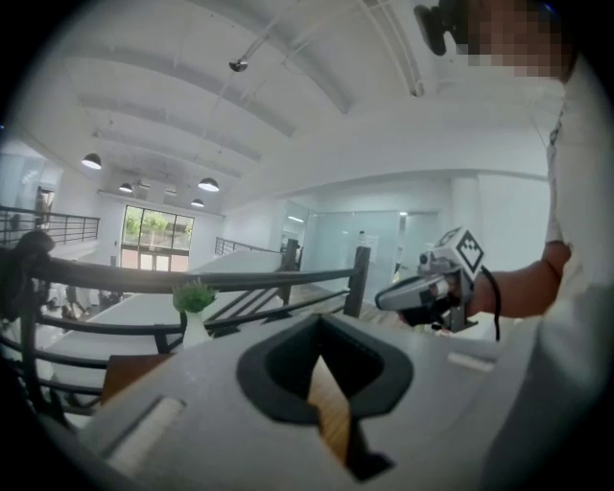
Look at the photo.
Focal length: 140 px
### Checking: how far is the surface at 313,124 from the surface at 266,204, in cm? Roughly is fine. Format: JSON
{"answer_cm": 234}

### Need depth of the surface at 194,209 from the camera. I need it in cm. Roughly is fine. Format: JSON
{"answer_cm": 516}

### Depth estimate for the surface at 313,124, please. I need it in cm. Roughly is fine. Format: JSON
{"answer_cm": 258}

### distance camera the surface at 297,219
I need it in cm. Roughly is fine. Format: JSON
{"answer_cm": 442}

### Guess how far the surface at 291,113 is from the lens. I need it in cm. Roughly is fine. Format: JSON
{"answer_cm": 244}

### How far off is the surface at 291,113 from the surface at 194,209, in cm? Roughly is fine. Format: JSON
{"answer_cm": 563}

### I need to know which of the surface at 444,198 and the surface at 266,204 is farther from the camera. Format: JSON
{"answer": "surface at 266,204"}

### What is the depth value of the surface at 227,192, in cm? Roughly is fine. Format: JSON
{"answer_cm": 585}

